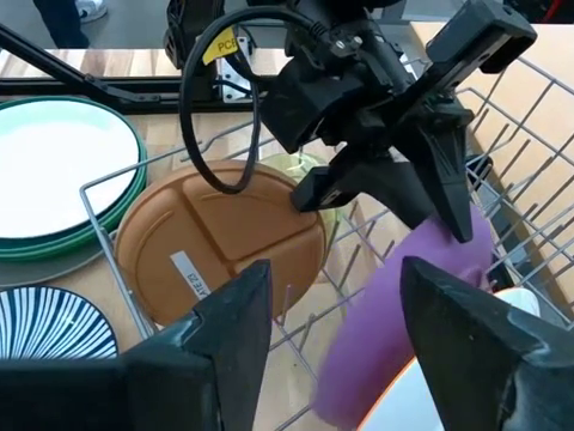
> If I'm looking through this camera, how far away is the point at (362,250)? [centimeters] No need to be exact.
Estimated at 50cm.
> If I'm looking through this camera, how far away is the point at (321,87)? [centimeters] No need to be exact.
Estimated at 22cm.
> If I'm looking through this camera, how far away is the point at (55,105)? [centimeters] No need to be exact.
Estimated at 55cm.
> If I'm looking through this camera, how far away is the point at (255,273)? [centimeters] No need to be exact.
Estimated at 9cm.
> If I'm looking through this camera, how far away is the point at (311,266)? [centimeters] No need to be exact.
Estimated at 35cm.
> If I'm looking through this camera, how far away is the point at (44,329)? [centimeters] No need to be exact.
Estimated at 41cm.
